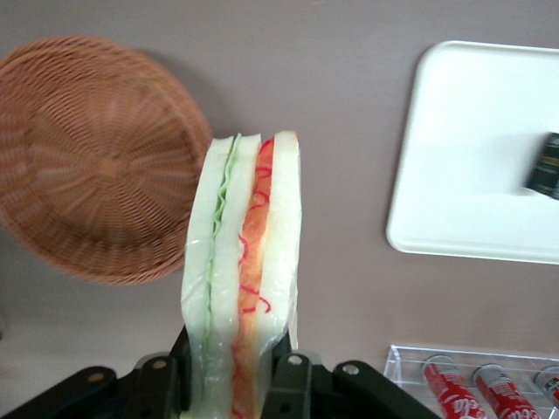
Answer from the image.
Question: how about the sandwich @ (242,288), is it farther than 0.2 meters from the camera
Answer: no

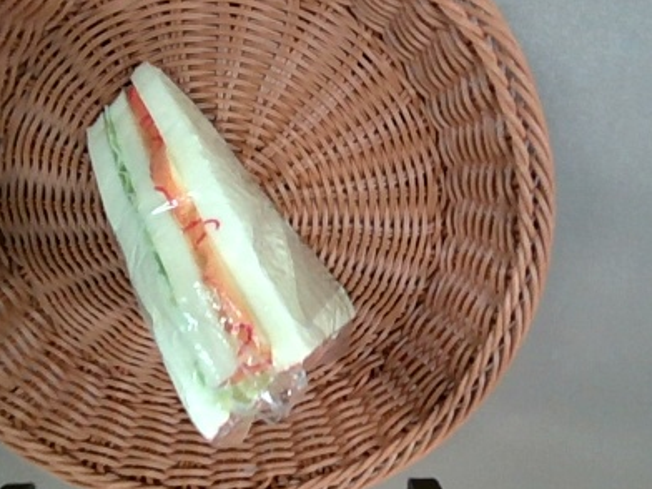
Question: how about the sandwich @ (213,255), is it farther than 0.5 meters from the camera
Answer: no

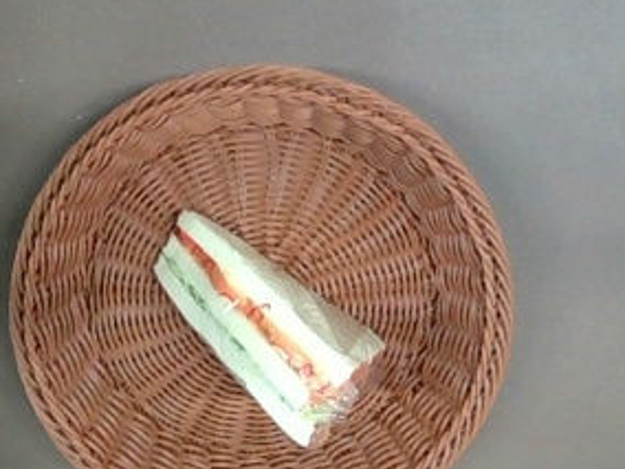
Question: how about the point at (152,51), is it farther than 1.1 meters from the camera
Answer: no

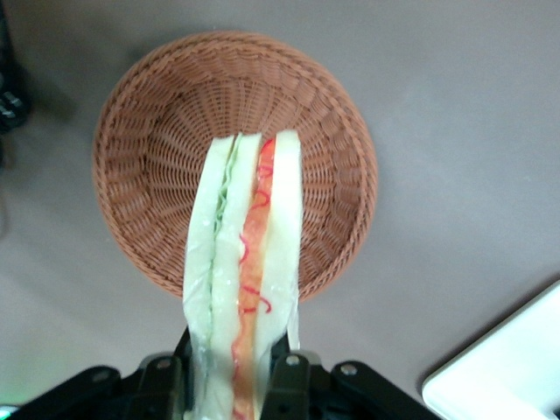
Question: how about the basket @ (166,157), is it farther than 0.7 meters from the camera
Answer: no

